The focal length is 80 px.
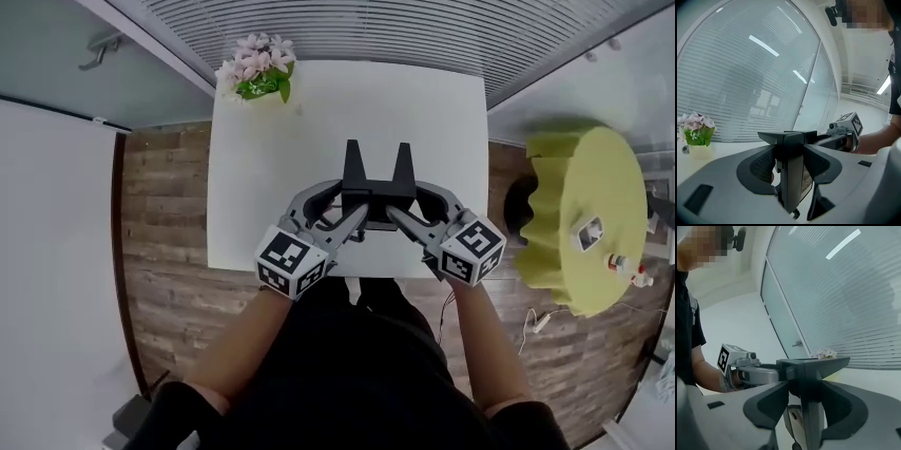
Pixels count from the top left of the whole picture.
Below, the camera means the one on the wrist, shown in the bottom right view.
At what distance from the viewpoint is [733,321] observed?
1.483 meters

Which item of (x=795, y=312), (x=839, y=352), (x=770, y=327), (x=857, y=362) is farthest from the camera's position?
(x=770, y=327)

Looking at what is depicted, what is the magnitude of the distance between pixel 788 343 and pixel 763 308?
1.037 m

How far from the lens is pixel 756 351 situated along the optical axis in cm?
152.8

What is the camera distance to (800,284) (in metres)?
0.561

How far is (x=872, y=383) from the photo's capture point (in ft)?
0.660

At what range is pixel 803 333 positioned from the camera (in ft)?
2.517

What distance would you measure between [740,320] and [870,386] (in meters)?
1.986

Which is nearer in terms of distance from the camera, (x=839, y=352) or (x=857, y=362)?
(x=857, y=362)

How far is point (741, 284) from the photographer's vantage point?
1720mm

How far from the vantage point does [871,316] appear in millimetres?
234

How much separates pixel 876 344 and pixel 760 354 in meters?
1.666

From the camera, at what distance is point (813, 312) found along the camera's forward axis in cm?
56.2

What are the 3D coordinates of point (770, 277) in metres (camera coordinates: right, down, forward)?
(-0.287, -0.852, 0.985)

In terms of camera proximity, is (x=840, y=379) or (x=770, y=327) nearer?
(x=840, y=379)

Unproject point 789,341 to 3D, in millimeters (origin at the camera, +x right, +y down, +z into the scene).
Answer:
(7, 55, 1200)

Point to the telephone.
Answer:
(811,418)

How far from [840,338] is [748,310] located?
1.800m
